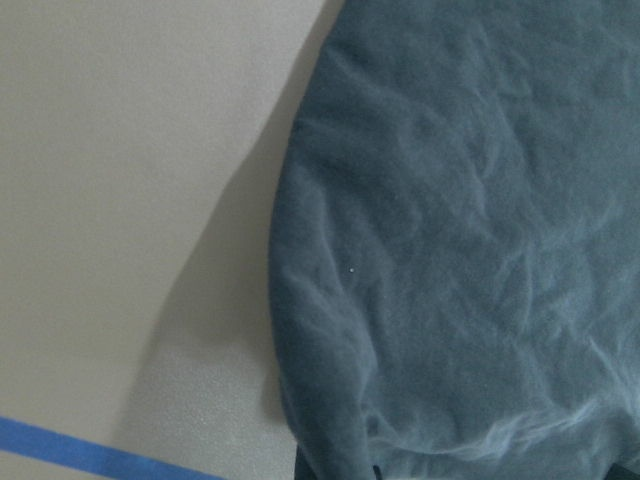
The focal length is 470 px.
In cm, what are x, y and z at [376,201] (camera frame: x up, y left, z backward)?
(1.5, -2.1, -17.2)

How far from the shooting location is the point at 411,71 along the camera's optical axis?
0.562 feet

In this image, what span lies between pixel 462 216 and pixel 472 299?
0.126ft

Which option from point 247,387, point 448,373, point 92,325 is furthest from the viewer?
point 448,373

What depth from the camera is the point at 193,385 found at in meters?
0.161

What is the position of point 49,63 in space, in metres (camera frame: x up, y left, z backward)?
(0.049, 0.074, -0.126)

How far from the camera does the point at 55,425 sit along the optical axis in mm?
144

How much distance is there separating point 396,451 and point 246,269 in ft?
0.349

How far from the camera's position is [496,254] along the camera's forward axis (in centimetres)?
20.3

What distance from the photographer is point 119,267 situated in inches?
5.64

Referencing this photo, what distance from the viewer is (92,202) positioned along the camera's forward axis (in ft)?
0.449

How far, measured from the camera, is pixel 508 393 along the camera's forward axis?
0.218m

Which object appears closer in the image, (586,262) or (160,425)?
(160,425)

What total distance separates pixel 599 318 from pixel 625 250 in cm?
3.8

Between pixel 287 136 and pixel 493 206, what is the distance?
97mm

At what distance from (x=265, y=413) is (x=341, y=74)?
0.414ft

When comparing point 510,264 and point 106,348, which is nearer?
point 106,348

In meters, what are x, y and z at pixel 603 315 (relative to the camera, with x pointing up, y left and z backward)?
(-0.039, -0.151, -0.247)

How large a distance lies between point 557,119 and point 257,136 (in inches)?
5.46

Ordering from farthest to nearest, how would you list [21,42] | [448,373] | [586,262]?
[586,262] → [448,373] → [21,42]

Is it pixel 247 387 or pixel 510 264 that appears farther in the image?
pixel 510 264

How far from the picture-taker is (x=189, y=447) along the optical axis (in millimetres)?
164

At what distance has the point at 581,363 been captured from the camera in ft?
0.802
